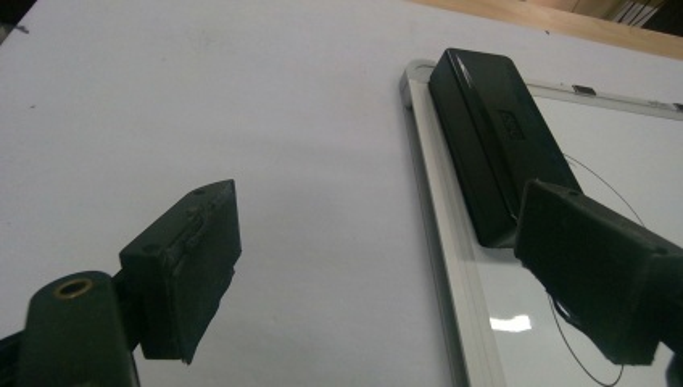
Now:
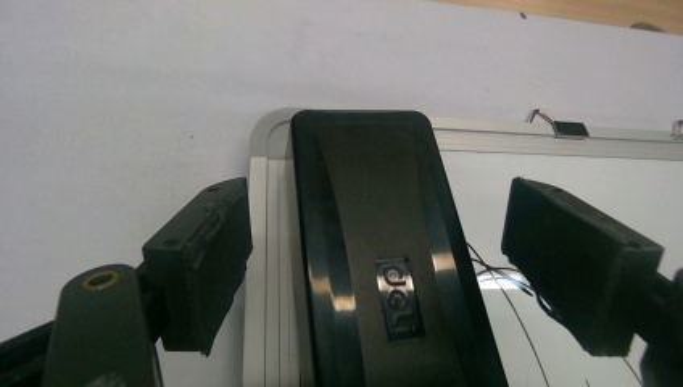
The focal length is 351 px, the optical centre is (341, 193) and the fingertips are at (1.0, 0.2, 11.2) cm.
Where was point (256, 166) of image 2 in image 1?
[412, 84]
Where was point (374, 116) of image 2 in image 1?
[485, 56]
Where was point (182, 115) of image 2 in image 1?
[357, 61]
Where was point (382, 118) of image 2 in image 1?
[489, 58]
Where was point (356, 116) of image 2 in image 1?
[476, 55]
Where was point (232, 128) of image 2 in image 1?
[386, 70]
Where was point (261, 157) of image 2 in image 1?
[414, 80]
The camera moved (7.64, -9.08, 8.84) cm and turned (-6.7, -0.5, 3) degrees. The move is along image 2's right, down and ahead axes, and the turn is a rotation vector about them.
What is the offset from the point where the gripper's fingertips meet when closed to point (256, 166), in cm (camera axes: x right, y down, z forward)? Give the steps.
Match in image 1: (412, 84)
Lens distortion: small
Without the rotation = (412, 84) rotated by (6.7, 0.5, -3) degrees = (411, 33)
Shift in x = 411 - 256 = 155 px
Pixels from centre = 411 - 341 = 70 px
Depth = (focal length × move right - pixels from centre × move ahead) / shift = (351 × 7.64 - 70 × 8.84) / 155 = (2681.64 - 618.8) / 155 = 2062.84 / 155 = 13.3 cm
Right of the camera = (x - centre x) × depth / focal length = (256 - 341) × 13.3 / 351 = -3.2 cm
Down from the camera = (y - centre y) × depth / focal length = (166 - 193) × 13.3 / 351 = -1.0 cm
Offset = (right, down, depth) - fingertips = (-3.2, -1.0, 13.3) - (1.0, 0.2, 11.2) = (-4.2, -1.2, 2.1) cm
Between the fingers? no
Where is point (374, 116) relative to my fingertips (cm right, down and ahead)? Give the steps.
Match in image 1: (485, 56)
Lens distortion: small
Without the rotation = (485, 56) rotated by (6.7, 0.5, -3) degrees = (488, -3)
Shift in y = -3 - 116 = -119 px
Pixels from centre = -3 - 193 = -196 px
Depth = (focal length × move down - pixels from centre × move ahead) / shift = (351 × (-9.08) - (-196) × 8.84) / (-119) = (-3187.08 - (-1732.64)) / (-119) = -1454.44 / (-119) = 12.2 cm
Right of the camera = (x - centre x) × depth / focal length = (374 - 341) × 12.2 / 351 = 1.1 cm
Down from the camera = (y - centre y) × depth / focal length = (116 - 193) × 12.2 / 351 = -2.7 cm
Offset = (right, down, depth) - fingertips = (1.1, -2.7, 12.2) - (1.0, 0.2, 11.2) = (0.1, -2.9, 1.0) cm
Between the fingers? no
